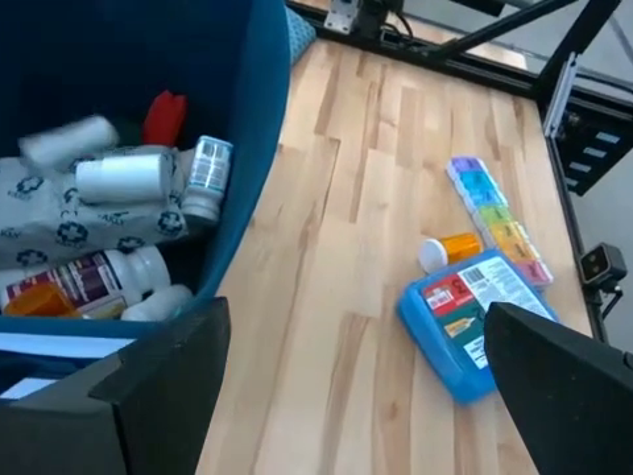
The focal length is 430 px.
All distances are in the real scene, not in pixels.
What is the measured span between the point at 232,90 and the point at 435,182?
32.6 cm

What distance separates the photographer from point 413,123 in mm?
712

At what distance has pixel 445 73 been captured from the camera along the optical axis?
0.827 meters

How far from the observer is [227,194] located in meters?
0.431

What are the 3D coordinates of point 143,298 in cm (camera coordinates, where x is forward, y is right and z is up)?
(40.8, -16.6, -5.9)

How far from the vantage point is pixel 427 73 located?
0.815m

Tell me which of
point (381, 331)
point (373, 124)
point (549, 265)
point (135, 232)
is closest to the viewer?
point (135, 232)

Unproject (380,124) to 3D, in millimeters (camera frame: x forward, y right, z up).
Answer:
(691, 104, 182)

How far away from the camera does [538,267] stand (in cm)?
54.9

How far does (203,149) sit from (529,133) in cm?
60.9

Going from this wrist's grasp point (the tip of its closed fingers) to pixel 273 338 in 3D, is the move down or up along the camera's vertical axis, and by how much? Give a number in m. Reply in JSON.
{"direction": "down", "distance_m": 0.086}

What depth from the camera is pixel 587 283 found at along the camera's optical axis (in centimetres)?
56.7

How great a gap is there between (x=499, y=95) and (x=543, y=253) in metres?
0.374

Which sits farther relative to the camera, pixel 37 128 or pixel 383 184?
pixel 383 184

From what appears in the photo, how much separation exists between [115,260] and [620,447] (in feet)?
1.316

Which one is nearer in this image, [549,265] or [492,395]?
[492,395]

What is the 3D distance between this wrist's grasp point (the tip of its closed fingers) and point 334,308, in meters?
0.378

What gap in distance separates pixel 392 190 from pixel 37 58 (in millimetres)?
454

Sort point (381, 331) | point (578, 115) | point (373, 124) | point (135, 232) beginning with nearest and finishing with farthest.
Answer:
point (135, 232), point (381, 331), point (373, 124), point (578, 115)

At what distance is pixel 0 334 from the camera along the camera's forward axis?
15.9 centimetres

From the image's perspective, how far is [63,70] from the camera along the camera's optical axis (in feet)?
1.545

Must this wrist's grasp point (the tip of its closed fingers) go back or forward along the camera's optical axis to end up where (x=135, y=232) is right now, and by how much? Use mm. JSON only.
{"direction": "forward", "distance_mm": 285}

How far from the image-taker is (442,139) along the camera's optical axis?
2.310 feet

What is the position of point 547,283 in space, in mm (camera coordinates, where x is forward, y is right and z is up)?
(538, 295, -58)

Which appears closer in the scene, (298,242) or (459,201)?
(298,242)

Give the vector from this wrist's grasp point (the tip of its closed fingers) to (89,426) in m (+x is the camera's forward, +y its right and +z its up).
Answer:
(-0.058, -0.038, -0.003)

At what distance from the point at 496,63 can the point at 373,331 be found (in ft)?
2.168
